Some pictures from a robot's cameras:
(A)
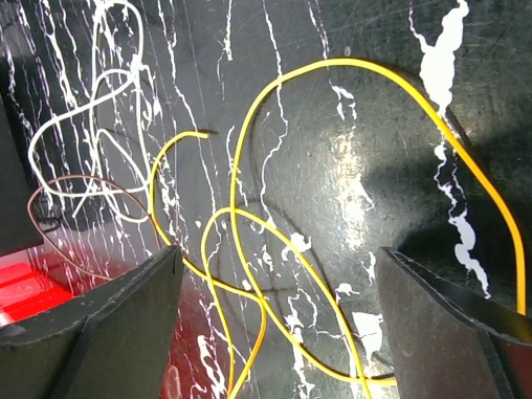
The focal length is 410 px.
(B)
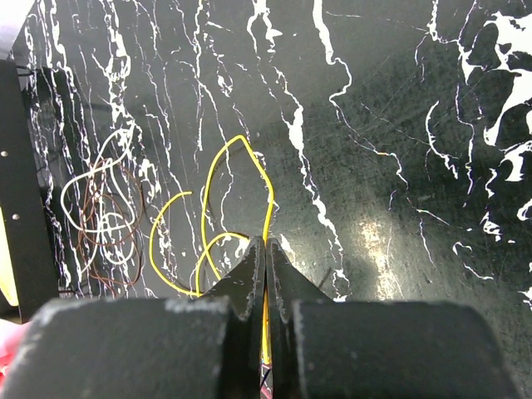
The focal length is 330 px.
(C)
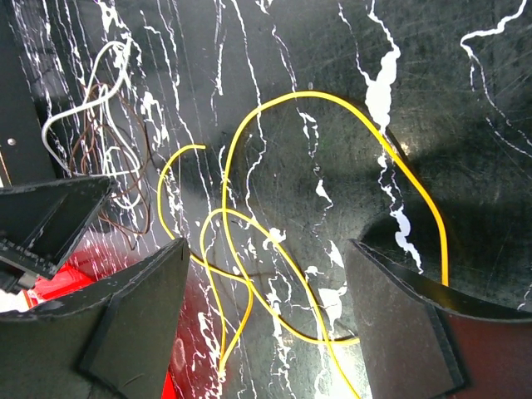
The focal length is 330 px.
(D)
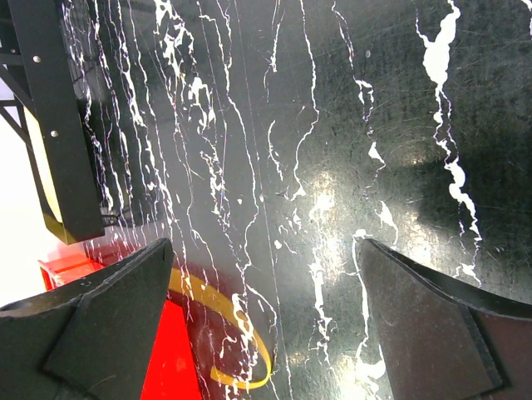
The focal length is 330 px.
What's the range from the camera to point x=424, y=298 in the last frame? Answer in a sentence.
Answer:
Point x=424, y=298 in the last frame has a depth from the camera of 88 mm.
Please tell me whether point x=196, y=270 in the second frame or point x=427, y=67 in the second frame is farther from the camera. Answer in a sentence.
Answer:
Ranking point x=196, y=270 in the second frame and point x=427, y=67 in the second frame by depth, the farther comes out as point x=196, y=270 in the second frame.
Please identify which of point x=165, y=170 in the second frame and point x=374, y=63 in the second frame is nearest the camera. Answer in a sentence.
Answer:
In the depth comparison of point x=165, y=170 in the second frame and point x=374, y=63 in the second frame, the closer one is point x=374, y=63 in the second frame.
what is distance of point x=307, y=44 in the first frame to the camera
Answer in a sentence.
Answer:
The picture puts point x=307, y=44 in the first frame at a depth of 153 mm.
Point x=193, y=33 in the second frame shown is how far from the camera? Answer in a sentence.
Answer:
The z-distance from the camera to point x=193, y=33 in the second frame shown is 272 mm.
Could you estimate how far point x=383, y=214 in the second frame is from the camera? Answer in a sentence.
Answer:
Point x=383, y=214 in the second frame sits 188 mm from the camera.
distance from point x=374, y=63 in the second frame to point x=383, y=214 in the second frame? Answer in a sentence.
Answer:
The distance separating point x=374, y=63 in the second frame and point x=383, y=214 in the second frame is roughly 86 mm.
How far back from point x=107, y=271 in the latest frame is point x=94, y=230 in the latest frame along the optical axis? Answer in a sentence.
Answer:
The depth offset of point x=94, y=230 in the latest frame relative to point x=107, y=271 in the latest frame is 359 mm.
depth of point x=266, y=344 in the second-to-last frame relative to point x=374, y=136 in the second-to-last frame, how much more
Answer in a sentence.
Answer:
Point x=266, y=344 in the second-to-last frame is farther from the camera than point x=374, y=136 in the second-to-last frame by 98 mm.
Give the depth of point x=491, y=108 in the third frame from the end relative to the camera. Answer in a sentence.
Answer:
Seen from the camera, point x=491, y=108 in the third frame from the end lies at a depth of 150 mm.
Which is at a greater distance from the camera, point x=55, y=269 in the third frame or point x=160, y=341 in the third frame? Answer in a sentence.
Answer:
Between point x=55, y=269 in the third frame and point x=160, y=341 in the third frame, the greater distance from the camera belongs to point x=55, y=269 in the third frame.
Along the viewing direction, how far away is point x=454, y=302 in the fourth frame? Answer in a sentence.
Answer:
In camera coordinates, point x=454, y=302 in the fourth frame has a depth of 77 mm.
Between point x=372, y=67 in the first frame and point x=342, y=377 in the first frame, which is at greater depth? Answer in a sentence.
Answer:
When point x=372, y=67 in the first frame and point x=342, y=377 in the first frame are compared by camera distance, the farther is point x=342, y=377 in the first frame.
